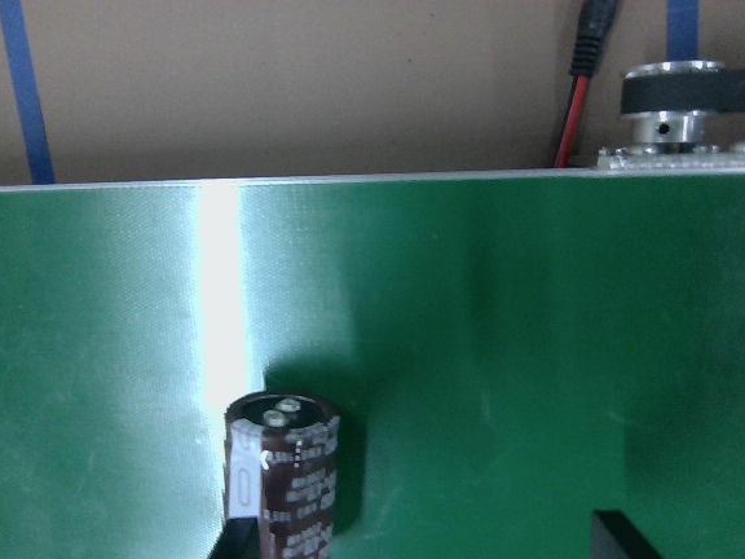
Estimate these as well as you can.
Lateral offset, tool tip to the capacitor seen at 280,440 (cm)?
left by 3.6 cm

